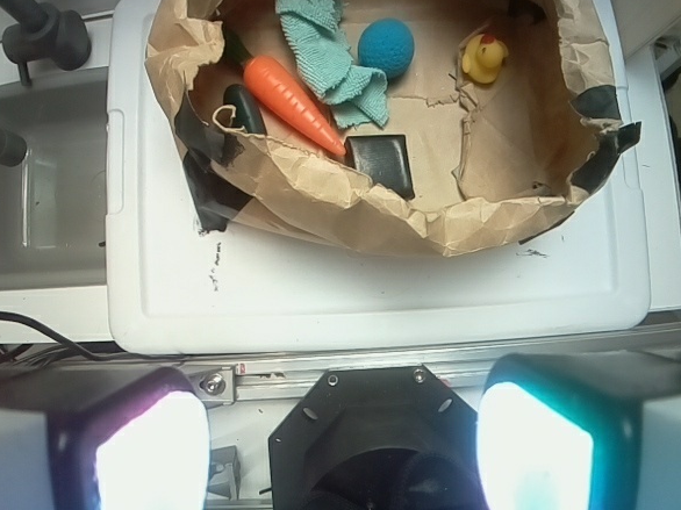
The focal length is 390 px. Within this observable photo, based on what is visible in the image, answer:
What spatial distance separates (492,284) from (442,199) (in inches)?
2.82

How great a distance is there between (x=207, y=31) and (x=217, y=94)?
101 millimetres

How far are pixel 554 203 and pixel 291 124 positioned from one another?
18.2 cm

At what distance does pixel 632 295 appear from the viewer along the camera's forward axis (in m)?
0.28

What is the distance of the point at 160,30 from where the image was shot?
0.620ft

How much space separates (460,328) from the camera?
275 mm

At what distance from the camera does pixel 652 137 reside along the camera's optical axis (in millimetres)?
292

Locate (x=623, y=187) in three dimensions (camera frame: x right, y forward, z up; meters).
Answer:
(0.217, 0.285, 0.052)

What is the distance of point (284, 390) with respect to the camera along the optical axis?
0.893ft

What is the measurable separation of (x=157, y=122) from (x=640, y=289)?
0.39 m

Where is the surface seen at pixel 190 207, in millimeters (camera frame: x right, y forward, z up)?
(-109, 274, 35)

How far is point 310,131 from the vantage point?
0.27 metres

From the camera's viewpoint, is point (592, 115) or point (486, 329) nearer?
point (592, 115)

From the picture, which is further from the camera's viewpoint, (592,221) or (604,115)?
(592,221)

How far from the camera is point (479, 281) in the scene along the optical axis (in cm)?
27.7

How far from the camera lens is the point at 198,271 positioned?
0.891 feet
